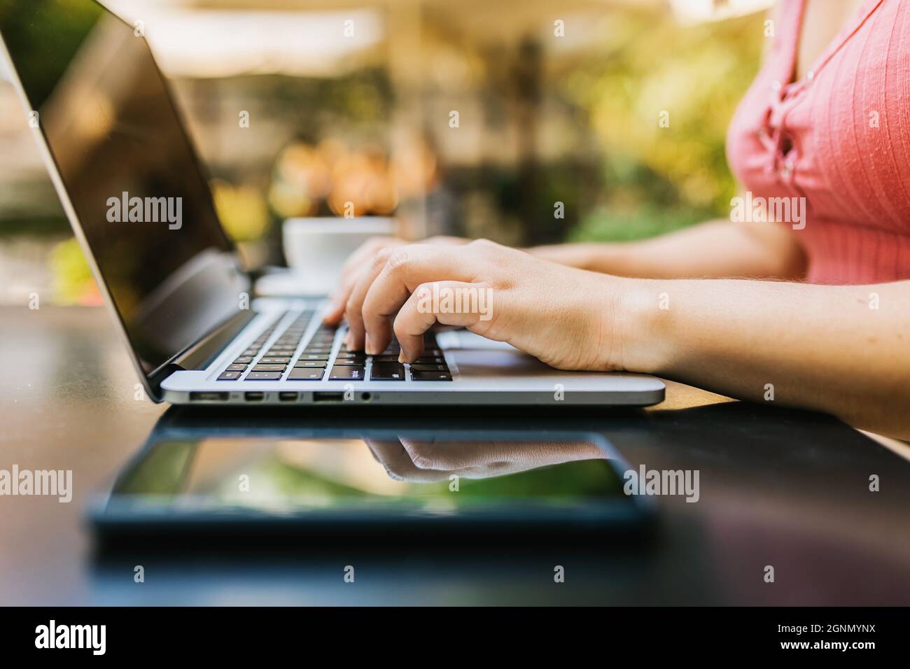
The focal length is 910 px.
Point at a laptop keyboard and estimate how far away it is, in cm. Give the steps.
Pixel: (325, 360)
Edges: (228, 364), (446, 366)
Span in pixels = √((446 − 228)² + (366 − 364)²) = 218 px
True span ≈ 9.8 cm
Depth = focal length × true span / span in pixels = 910 × 9.8 / 218 = 40.9 cm
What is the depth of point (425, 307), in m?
0.388
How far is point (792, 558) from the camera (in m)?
0.284
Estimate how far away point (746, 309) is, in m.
0.384
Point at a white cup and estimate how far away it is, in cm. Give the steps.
Pixel: (327, 247)
Edges: (288, 265), (393, 218)
Span in pixels = √((393 − 288)² + (265 − 218)²) = 115 px
True span ≈ 9.0 cm
Depth = focal length × true span / span in pixels = 910 × 9.0 / 115 = 71.2 cm
